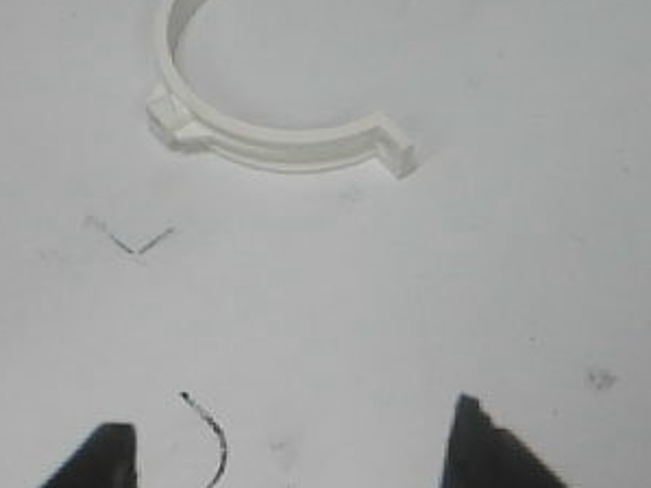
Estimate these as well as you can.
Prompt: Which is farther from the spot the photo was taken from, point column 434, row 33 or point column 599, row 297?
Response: Point column 434, row 33

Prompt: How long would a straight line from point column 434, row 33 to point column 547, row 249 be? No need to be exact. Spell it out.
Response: Twelve centimetres

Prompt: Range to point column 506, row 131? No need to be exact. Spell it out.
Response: Forty-four centimetres

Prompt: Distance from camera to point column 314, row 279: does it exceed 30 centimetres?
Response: Yes

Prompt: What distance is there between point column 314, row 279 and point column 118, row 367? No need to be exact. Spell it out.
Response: Eight centimetres

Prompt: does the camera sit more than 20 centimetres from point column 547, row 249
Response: Yes

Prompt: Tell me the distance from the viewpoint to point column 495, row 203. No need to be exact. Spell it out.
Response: Forty-two centimetres

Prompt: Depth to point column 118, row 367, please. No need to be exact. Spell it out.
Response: Thirty-eight centimetres

